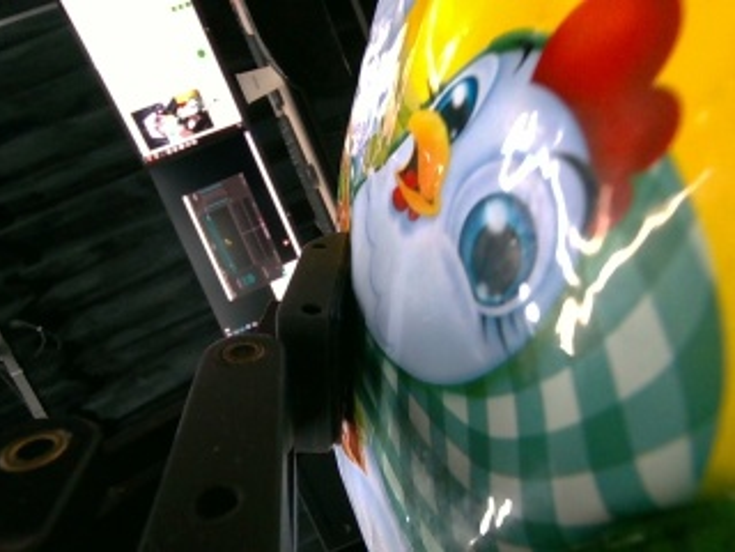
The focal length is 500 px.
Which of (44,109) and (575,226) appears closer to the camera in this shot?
(575,226)

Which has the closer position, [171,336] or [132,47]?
[132,47]

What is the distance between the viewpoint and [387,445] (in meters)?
0.090

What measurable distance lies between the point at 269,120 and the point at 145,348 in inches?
51.16

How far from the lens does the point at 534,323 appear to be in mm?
62

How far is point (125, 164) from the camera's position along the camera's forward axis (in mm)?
2305

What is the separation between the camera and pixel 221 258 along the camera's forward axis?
72.91 inches

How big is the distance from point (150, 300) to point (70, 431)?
8.301ft

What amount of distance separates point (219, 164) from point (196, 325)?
3.190ft

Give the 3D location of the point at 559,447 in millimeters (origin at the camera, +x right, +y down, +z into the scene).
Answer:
(24, 21, 60)

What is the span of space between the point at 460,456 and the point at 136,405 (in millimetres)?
2708

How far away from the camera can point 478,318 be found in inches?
2.73

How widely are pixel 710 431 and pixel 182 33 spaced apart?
194.2 cm

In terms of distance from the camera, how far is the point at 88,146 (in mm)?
2276

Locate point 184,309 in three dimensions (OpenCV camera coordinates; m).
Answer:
(-0.870, 0.160, 2.440)

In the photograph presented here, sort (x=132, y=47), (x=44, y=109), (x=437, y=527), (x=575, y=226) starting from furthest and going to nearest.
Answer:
1. (x=44, y=109)
2. (x=132, y=47)
3. (x=437, y=527)
4. (x=575, y=226)

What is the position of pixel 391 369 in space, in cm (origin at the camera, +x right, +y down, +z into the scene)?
(0.4, 1.6, 8.7)

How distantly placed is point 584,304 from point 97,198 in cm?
259.4

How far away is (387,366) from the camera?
0.088 m

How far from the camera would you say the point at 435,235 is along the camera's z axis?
77 millimetres

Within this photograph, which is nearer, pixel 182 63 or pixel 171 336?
pixel 182 63

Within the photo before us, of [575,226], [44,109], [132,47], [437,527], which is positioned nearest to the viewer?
[575,226]

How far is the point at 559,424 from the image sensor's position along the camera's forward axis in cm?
5.9
